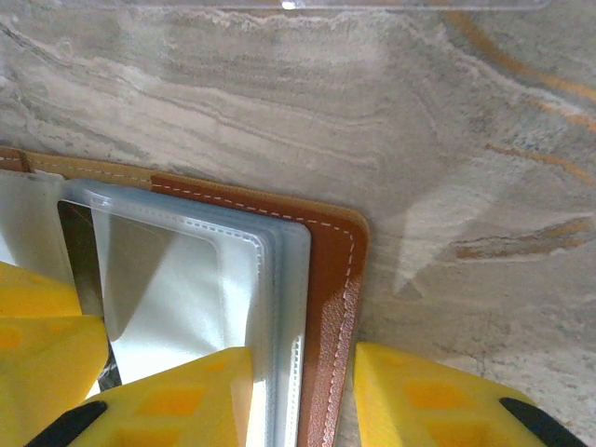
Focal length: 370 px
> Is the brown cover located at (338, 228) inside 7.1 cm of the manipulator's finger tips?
Yes.
